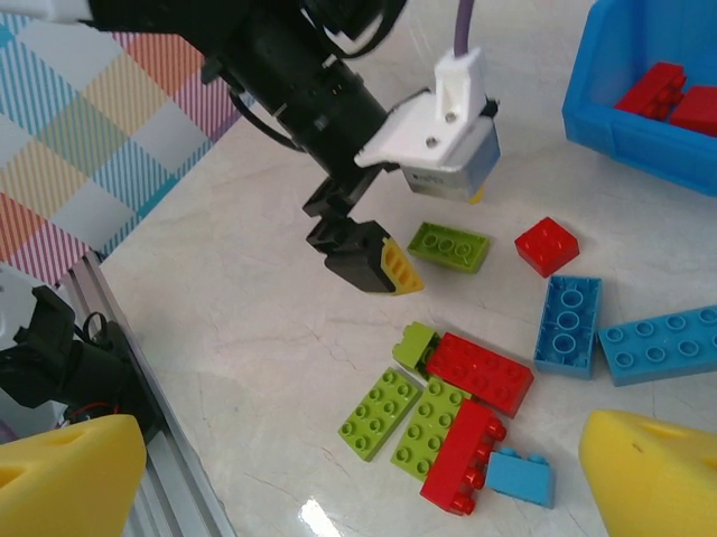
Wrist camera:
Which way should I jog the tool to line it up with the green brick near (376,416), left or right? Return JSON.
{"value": "right"}
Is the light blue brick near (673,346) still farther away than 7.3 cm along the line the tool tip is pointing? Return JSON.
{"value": true}
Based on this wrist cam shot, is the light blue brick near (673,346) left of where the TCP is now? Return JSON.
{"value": false}
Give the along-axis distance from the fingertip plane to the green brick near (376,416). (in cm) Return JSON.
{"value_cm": 17.2}
